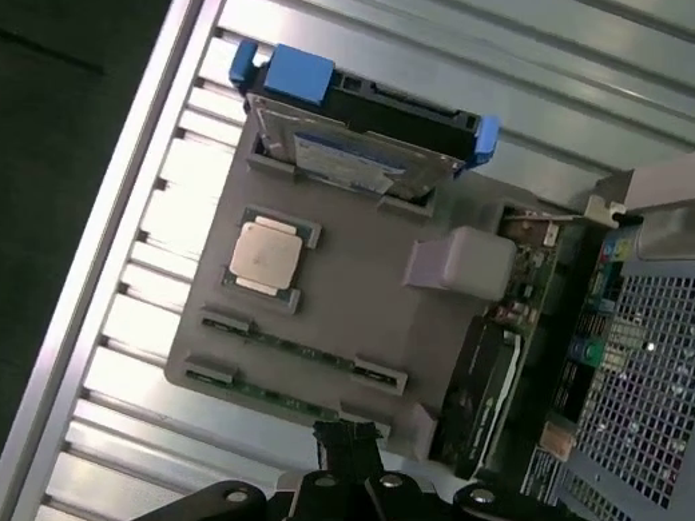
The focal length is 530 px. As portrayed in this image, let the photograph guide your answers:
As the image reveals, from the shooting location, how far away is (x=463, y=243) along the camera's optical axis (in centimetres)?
23.9

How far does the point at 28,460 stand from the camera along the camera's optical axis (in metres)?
0.370

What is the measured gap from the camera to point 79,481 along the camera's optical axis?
1.207 ft

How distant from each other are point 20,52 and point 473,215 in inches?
51.41

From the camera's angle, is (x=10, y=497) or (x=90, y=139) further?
(x=90, y=139)

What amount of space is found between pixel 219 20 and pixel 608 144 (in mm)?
303

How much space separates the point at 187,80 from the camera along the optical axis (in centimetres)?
37.5

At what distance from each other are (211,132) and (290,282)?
0.408ft

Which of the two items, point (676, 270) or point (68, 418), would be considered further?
point (68, 418)

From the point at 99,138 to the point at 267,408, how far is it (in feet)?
3.562

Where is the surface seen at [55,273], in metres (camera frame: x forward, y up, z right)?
(1.199, -0.030, -0.686)

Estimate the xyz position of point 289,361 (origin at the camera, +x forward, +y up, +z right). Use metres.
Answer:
(0.367, -0.070, -0.041)

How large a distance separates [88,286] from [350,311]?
190 millimetres

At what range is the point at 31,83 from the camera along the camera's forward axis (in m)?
1.213

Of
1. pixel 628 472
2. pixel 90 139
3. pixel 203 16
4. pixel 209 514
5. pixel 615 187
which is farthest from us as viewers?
pixel 90 139

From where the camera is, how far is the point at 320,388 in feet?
1.206

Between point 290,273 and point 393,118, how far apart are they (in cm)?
15.8

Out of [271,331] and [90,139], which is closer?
[271,331]

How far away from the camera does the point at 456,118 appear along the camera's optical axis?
0.753 ft

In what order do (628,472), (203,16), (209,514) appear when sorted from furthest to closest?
1. (203,16)
2. (628,472)
3. (209,514)

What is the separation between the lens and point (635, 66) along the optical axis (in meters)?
0.399

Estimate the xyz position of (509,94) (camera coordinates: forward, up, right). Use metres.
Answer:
(0.393, 0.124, 0.121)

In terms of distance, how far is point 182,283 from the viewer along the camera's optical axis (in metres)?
0.373
